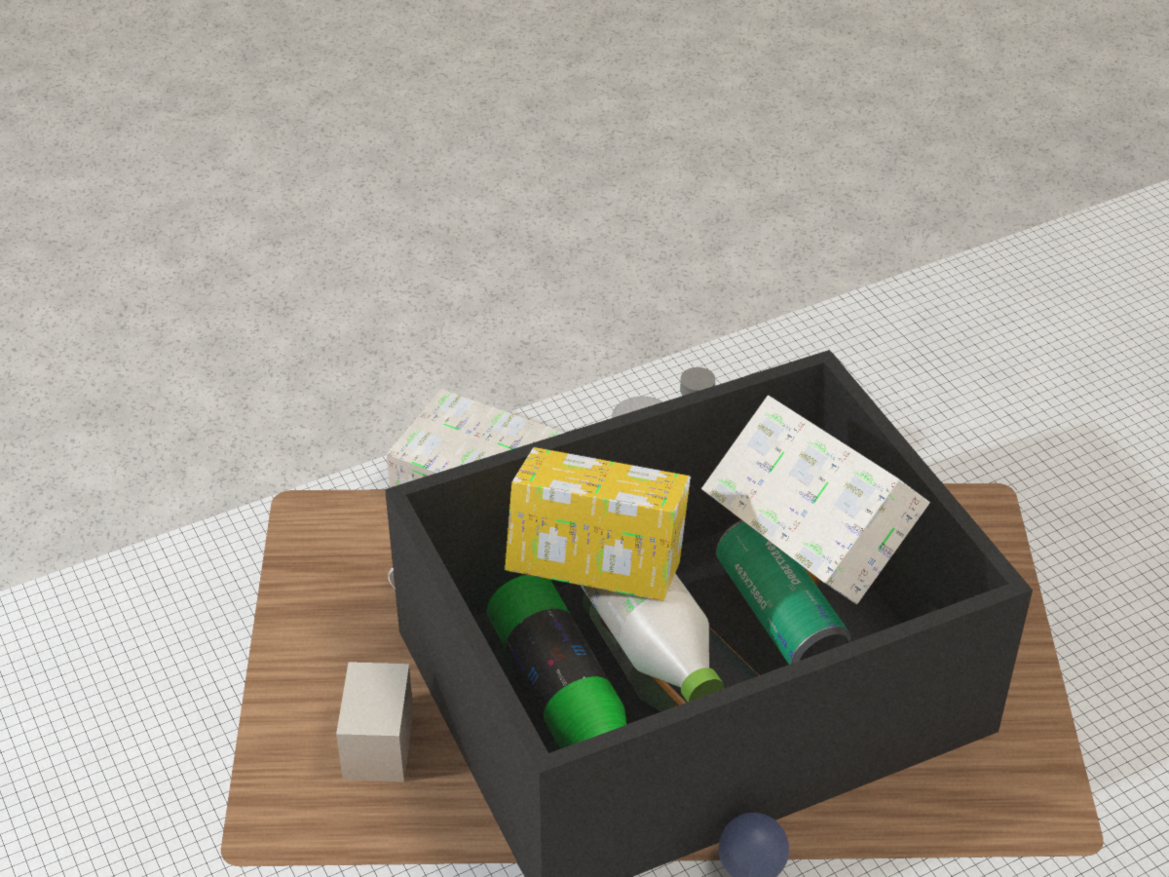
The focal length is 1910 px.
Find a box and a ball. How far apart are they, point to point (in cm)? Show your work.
Box: at (815, 498), depth ≈ 144.7 cm
Ball: at (753, 847), depth ≈ 139.9 cm
Difference in the image plane ≈ 25.9 cm
Depth difference = 144.7 - 139.9 = 4.8 cm
Straight-line distance = √(difference in the image plane² + depth difference²) = √(25.9² + 4.8²) = 26.3 cm
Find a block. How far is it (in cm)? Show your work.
Position in the image: (375, 722)
Edge pixels: (372, 779), (376, 663)
Apparent size = √((376 - 372)² + (779 - 663)²) = 116 px
Actual size ≈ 9.1 cm
Depth = focal length × actual size / apparent size = 1910 × 9.1 / 116 = 149.8 cm
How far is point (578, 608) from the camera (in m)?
1.628
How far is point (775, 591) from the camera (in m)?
1.504
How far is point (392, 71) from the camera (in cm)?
345.8
